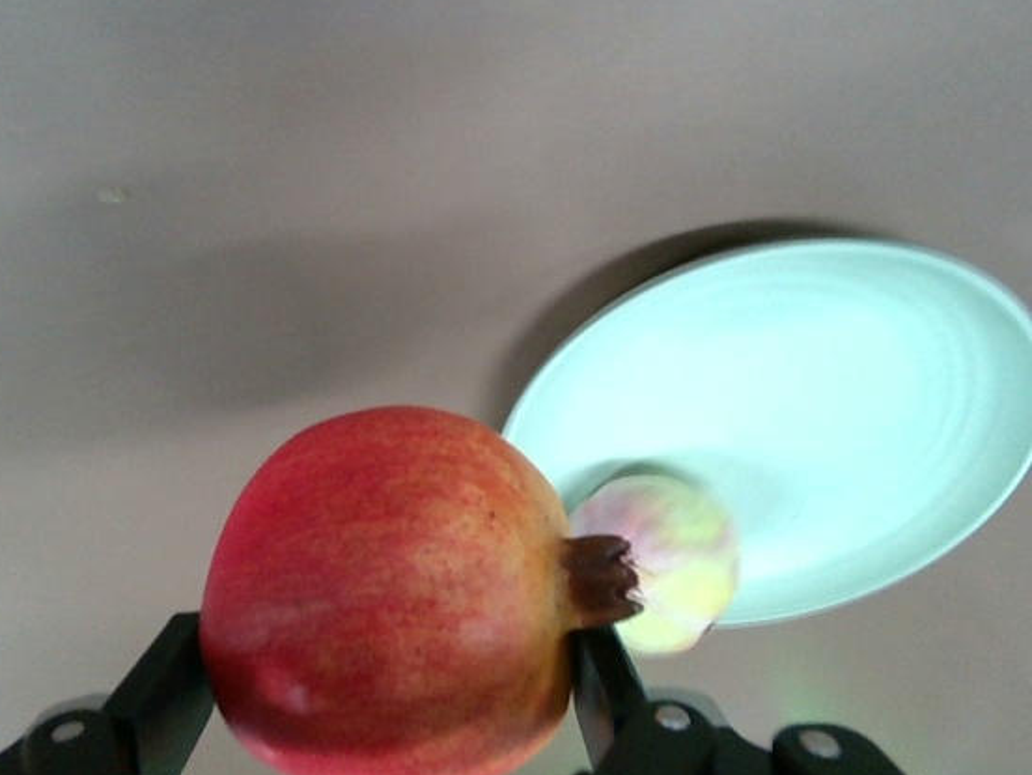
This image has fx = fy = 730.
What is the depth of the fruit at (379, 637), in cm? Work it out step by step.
Real size ≈ 7.5 cm
Endpoints: (287, 772), (511, 446)
Size in pixels = √((511 − 287)² + (772 − 446)²) = 396 px
Depth = focal length × real size ÷ size in pixels = 730 × 7.5 ÷ 396 = 13.8 cm
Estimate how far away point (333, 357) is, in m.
0.317
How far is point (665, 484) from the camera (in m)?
0.327
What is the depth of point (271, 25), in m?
0.235
